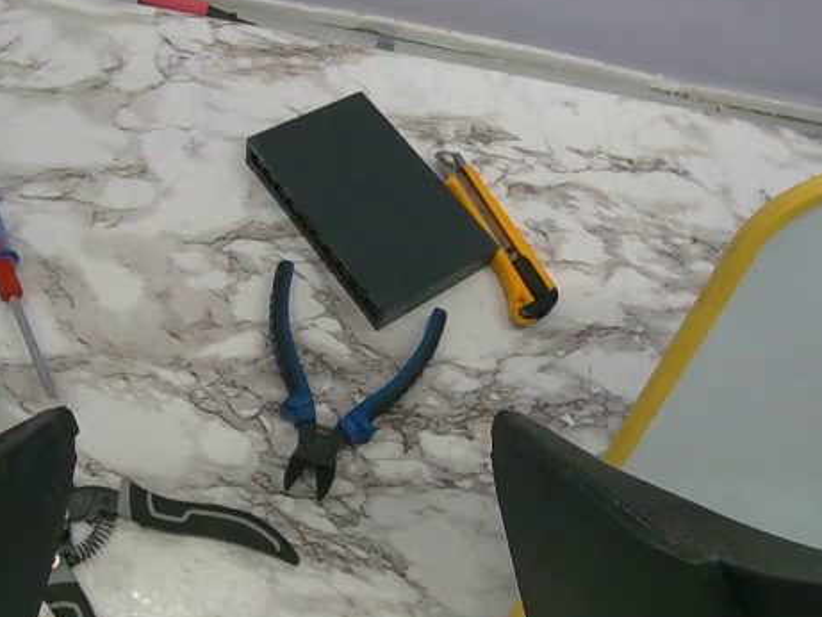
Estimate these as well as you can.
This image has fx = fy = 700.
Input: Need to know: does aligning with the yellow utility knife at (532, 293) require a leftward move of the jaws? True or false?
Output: False
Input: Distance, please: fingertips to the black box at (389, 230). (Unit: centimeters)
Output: 32.9
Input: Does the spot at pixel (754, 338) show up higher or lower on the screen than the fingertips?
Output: Higher
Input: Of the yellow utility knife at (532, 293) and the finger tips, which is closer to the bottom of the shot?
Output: The finger tips
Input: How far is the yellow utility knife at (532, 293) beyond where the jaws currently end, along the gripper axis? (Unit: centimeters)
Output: 23.8
